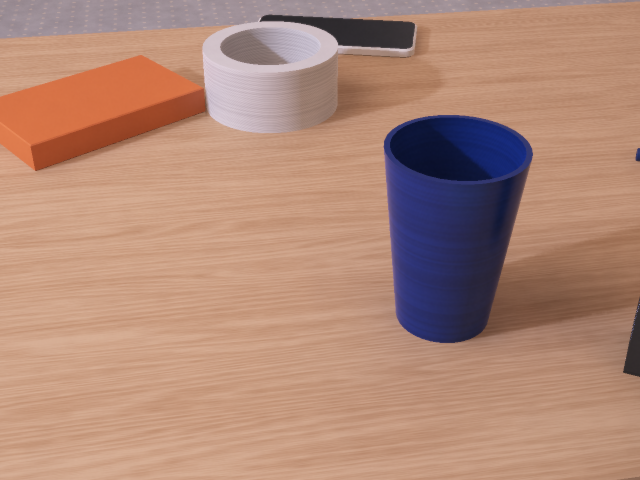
What's the depth to the cup at (451,219), in inches? Round it. Write numbers in words.
=> Seventeen inches
Need the camera-distance difference: point (244,16) minus the box at (94,110). (Unit: inches) Round it. Write numbers in words.
=> Ninety-two inches
what depth is point (168,75) at
(Unit: inches) Round it. Write numbers in words.
=> Twenty-eight inches
Estimate depth: point (152,87). (Unit: inches) Round it. Write numbers in words.
=> Twenty-eight inches
Does point (510,246) or point (408,237) sit farther from the camera?
=> Point (510,246)
From the box at (94,110), how far is the cup at (451,219), in inches? Round it. Write numbers in words.
=> Thirteen inches
how far apart point (158,121) and point (142,75)
(Unit: inches) Round it. Write numbers in words.
=> Two inches
